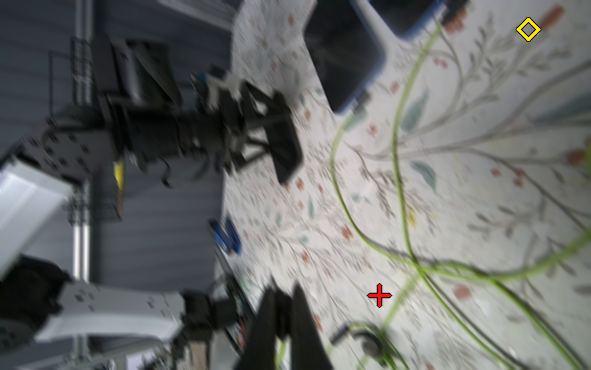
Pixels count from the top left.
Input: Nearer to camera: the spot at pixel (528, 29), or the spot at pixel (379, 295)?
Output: Looks like the spot at pixel (528, 29).
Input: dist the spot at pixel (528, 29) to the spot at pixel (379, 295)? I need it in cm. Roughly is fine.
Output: roughly 19 cm
